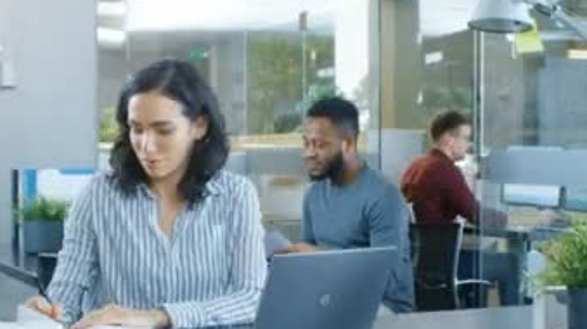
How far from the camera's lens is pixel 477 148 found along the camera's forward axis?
524 centimetres

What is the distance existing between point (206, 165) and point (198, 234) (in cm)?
17

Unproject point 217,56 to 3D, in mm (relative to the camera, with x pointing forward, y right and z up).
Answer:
(9050, -551, 784)

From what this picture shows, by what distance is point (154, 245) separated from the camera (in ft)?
8.79

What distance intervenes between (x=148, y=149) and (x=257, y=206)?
0.28 metres

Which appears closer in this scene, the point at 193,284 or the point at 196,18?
the point at 193,284

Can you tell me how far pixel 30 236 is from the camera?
4548 mm

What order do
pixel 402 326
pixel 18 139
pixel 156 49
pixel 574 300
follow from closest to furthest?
pixel 574 300 → pixel 402 326 → pixel 18 139 → pixel 156 49

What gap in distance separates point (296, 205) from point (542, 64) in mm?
3400

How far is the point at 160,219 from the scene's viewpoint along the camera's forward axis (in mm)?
2707

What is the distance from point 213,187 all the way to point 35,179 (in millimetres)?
2185

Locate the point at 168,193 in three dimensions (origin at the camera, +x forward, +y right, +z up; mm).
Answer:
(2735, -274, -63)

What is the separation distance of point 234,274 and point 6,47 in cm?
267

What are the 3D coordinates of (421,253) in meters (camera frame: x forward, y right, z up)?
(5.01, 0.52, -0.36)

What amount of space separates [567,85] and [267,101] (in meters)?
4.24

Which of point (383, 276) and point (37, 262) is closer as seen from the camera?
point (383, 276)

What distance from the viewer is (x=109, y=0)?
942cm

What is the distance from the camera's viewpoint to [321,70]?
818 centimetres

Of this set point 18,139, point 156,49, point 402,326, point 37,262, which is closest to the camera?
point 402,326

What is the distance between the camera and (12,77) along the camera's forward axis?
5.02 m

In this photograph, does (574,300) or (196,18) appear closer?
(574,300)

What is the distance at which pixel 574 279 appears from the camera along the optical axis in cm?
203

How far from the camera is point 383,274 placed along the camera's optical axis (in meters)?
2.13
